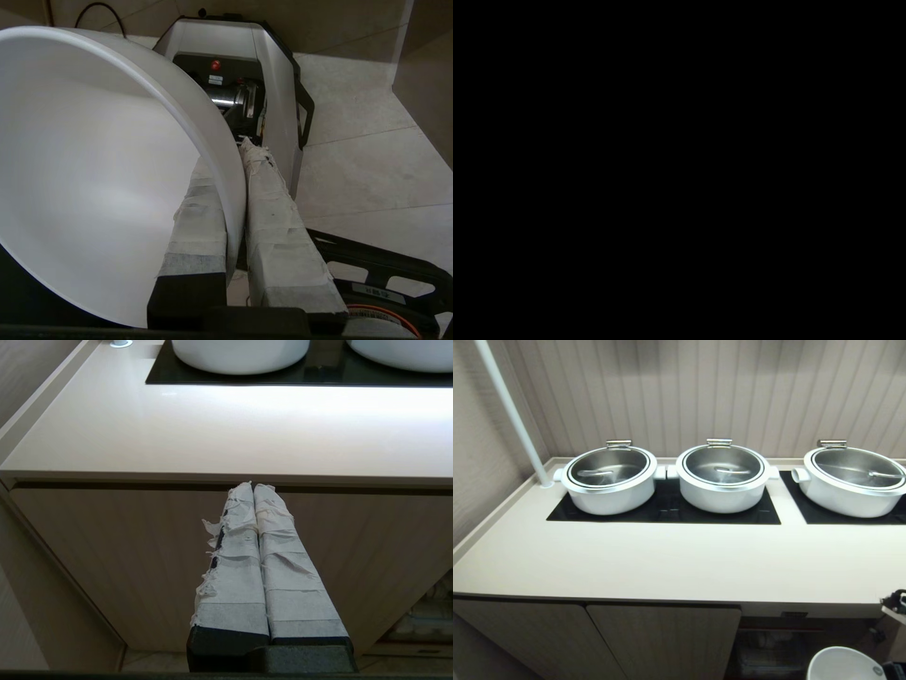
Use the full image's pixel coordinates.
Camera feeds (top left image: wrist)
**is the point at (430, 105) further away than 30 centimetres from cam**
Yes

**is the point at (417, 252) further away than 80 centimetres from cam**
Yes

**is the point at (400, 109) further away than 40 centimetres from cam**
Yes

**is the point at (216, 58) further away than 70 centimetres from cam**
Yes

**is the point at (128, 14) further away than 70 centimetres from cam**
Yes

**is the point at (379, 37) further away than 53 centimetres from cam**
Yes

